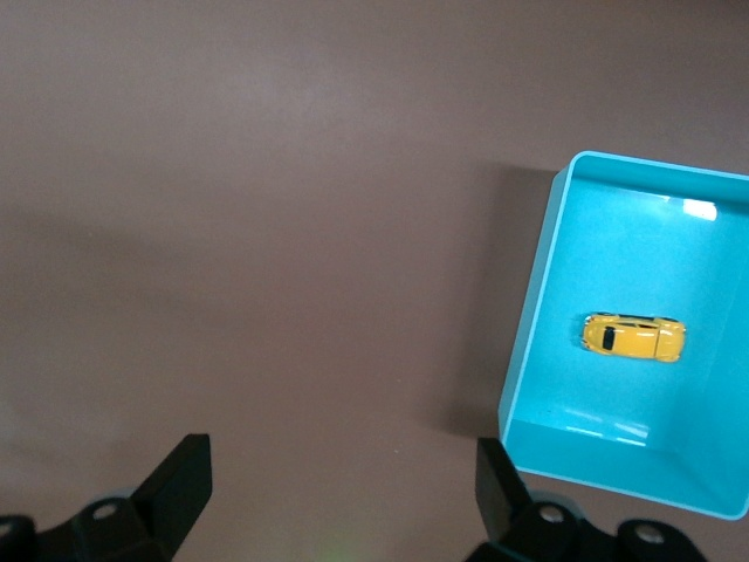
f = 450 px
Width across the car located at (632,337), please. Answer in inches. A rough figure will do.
2

